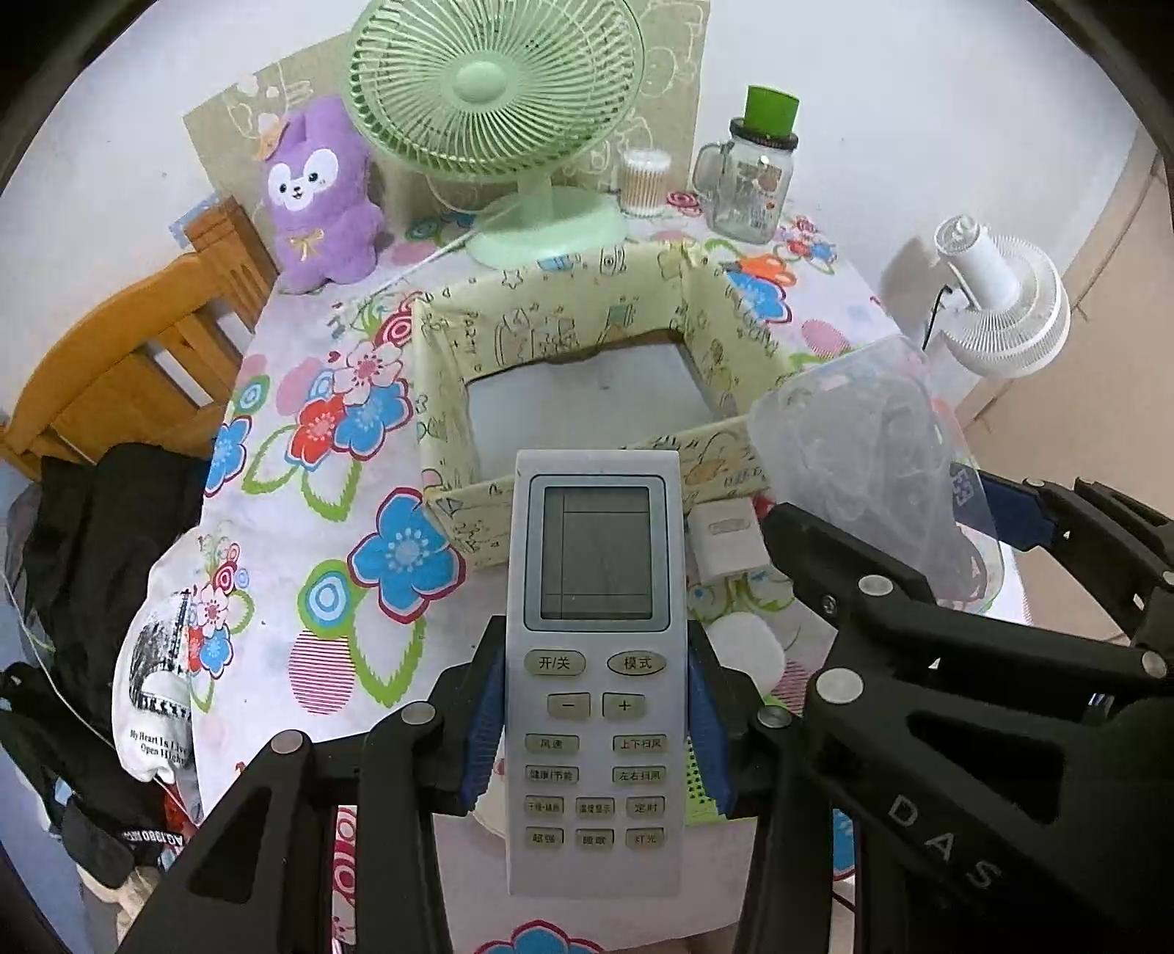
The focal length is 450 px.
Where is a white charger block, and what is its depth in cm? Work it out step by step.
Pixel: (723, 528)
Opposite edges: (714, 501), (736, 574)
Size in pixels = sqrt((736 - 714)**2 + (574 - 501)**2) = 76 px
True size ~ 4.6 cm
Depth = focal length * true size / size in pixels = 450 * 4.6 / 76 = 27.2 cm
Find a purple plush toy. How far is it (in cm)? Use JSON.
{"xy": [328, 223], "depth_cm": 33.6}
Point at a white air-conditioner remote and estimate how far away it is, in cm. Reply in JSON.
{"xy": [596, 627], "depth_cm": 10.3}
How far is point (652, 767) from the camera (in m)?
0.09
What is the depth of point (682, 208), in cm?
45.4
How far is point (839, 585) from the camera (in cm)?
8.6
